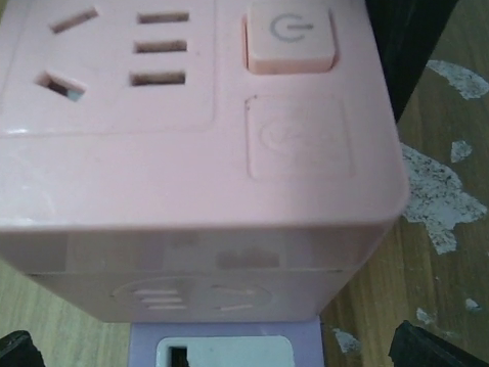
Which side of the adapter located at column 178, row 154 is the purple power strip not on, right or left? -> Left.
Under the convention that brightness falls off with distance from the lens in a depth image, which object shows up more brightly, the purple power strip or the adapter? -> The adapter.
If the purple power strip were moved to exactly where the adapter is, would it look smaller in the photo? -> No.
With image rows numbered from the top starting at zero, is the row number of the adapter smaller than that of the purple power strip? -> Yes.
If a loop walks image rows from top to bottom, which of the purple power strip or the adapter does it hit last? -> The purple power strip.
